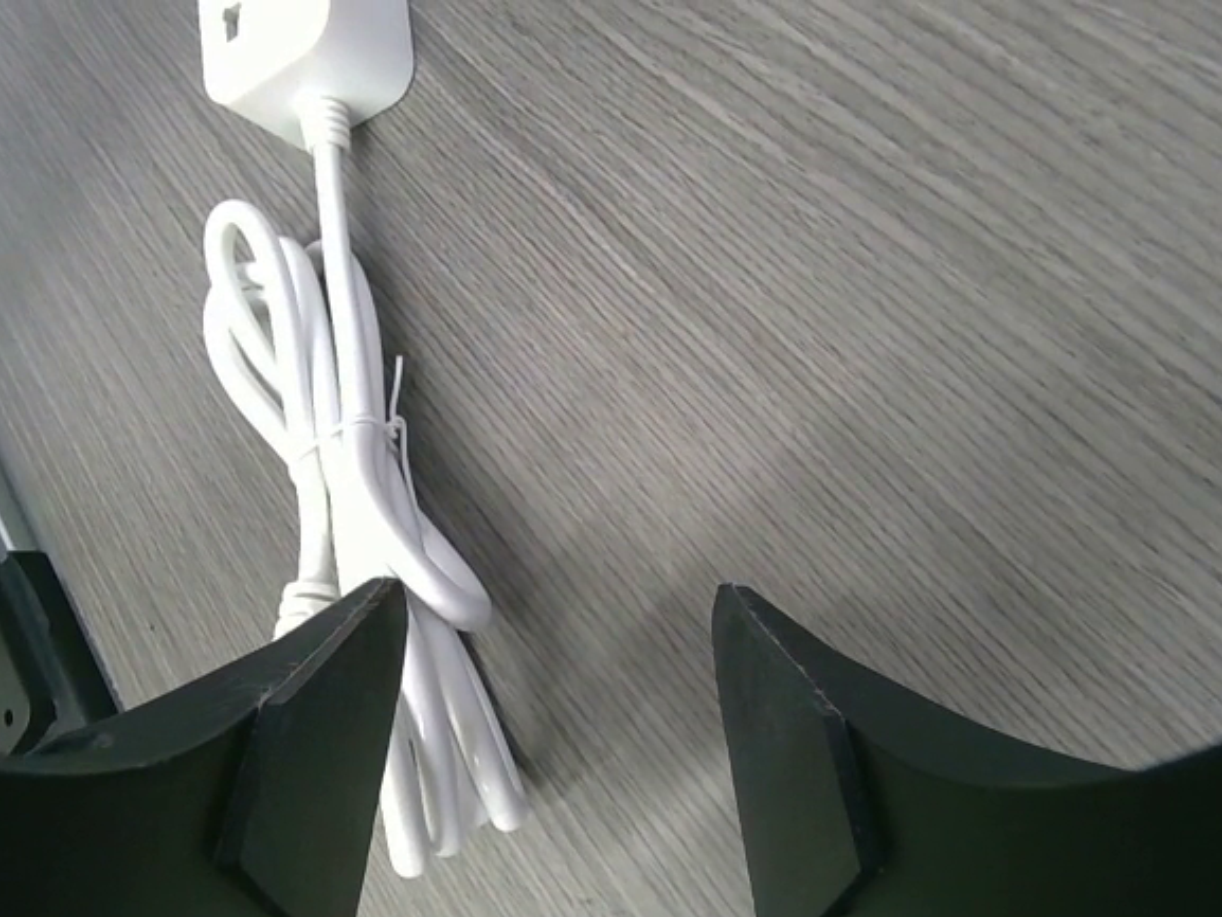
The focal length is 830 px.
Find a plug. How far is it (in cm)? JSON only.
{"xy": [274, 54], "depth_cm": 20.9}
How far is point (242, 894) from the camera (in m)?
0.08
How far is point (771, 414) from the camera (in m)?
0.17
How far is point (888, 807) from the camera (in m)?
0.07
